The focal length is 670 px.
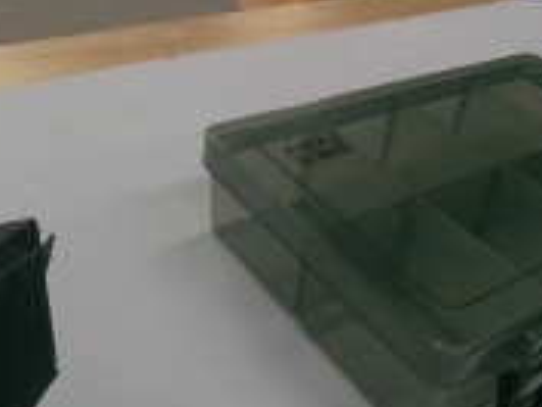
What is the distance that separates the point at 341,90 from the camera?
0.403 metres

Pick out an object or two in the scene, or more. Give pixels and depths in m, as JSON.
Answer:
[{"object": "box", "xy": [485, 234], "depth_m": 0.235}]

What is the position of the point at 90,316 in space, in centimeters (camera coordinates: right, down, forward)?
(-6.3, 4.0, 23.6)

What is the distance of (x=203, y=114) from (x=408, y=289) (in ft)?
0.653

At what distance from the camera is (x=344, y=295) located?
7.92 inches

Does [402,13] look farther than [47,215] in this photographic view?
Yes

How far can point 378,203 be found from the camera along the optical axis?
9.05 inches

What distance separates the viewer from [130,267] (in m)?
0.260

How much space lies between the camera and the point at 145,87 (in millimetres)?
381

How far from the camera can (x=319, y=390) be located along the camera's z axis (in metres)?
0.217

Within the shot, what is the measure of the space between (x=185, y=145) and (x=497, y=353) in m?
0.199

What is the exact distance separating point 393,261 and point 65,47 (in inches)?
13.35

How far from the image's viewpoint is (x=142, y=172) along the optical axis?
31.2cm

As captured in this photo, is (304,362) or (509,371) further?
(304,362)

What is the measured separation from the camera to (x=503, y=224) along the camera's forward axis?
239 millimetres

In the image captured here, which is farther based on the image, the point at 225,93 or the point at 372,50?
the point at 372,50

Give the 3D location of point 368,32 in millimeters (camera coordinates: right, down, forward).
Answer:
(72, -124, 486)

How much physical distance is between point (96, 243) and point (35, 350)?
0.185 meters
